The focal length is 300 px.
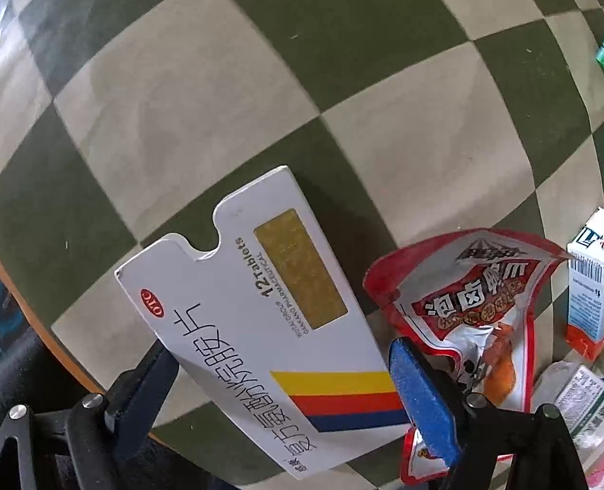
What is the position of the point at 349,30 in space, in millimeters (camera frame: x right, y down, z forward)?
(20, -83, 91)

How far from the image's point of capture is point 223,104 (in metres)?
0.094

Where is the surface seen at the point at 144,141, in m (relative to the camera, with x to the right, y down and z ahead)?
(-0.058, -0.040, 0.094)

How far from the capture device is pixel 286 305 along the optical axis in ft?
0.351

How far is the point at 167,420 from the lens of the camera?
138mm

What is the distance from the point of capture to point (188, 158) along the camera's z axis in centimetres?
9.8

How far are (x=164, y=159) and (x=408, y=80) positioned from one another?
0.323 feet

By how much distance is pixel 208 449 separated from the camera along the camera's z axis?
0.147 metres

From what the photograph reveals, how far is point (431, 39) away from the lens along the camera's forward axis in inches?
3.68

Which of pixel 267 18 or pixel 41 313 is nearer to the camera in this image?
pixel 267 18

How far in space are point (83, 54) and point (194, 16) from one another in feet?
0.168

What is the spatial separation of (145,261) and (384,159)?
0.095 metres

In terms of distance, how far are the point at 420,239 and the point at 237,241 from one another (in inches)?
2.87

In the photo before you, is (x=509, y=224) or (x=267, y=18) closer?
(x=267, y=18)

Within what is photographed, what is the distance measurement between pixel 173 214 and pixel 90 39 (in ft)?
0.299

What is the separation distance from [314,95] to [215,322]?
3.65 inches

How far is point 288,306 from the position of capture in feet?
0.351

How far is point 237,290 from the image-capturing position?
10.4 centimetres

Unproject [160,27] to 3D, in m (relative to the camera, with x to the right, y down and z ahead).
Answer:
(-0.053, -0.087, 0.082)

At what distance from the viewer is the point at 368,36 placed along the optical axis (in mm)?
92

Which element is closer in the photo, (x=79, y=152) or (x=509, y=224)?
(x=79, y=152)
